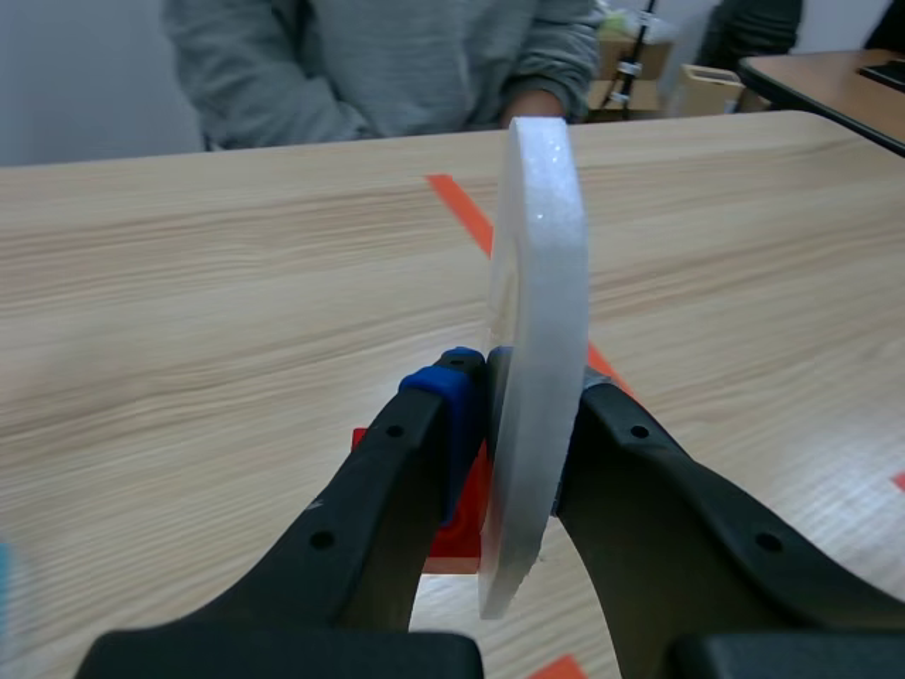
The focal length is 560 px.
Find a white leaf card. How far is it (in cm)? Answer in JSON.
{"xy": [546, 285], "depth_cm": 9.3}
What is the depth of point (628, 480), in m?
0.11
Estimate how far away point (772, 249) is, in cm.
41.7
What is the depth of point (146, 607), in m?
0.19
